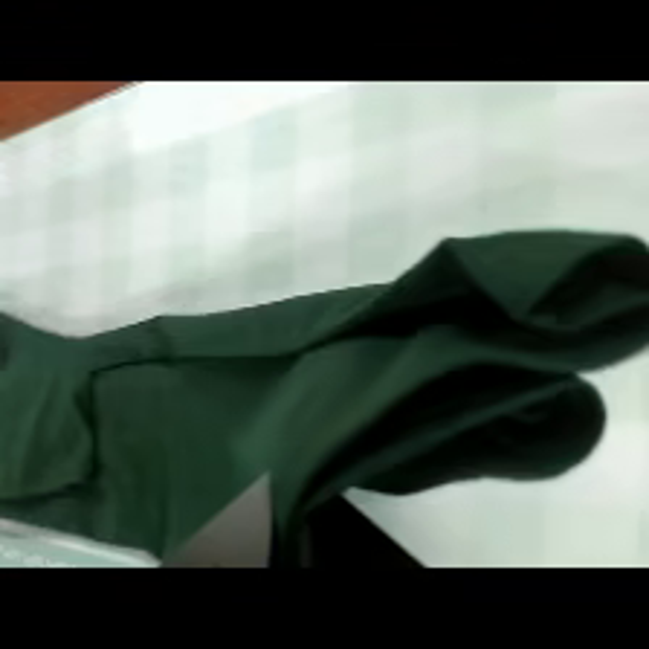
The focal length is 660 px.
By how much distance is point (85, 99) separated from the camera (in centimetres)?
54.1

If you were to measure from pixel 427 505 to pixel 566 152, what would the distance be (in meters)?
0.186

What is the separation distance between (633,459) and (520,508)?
0.056 meters

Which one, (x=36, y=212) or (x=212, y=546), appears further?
(x=36, y=212)

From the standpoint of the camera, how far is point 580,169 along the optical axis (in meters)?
0.305

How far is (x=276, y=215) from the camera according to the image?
41.4 centimetres

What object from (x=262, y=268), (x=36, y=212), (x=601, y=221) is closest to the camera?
(x=601, y=221)

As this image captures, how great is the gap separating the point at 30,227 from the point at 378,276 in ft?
1.160

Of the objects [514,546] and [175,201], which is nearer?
[514,546]

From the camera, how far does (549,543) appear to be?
312mm

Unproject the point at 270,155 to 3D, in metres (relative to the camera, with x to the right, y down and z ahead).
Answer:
(-0.007, -0.129, 0.418)

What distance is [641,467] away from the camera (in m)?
0.289

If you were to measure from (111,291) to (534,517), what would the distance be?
13.46 inches

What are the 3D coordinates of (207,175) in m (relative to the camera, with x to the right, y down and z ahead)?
(-0.051, -0.126, 0.452)

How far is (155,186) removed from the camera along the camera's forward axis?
484 millimetres

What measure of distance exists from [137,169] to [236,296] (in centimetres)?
14.3

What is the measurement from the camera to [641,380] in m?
0.291

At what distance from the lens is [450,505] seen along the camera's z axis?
1.120ft

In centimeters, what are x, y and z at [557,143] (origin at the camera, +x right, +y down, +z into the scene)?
(12.9, -10.2, 31.1)

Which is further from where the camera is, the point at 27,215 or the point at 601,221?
the point at 27,215

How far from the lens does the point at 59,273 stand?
0.551 metres

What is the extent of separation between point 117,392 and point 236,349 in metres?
0.116

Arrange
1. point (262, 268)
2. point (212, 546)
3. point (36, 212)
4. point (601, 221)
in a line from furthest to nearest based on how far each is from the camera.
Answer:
point (36, 212) > point (262, 268) > point (601, 221) > point (212, 546)
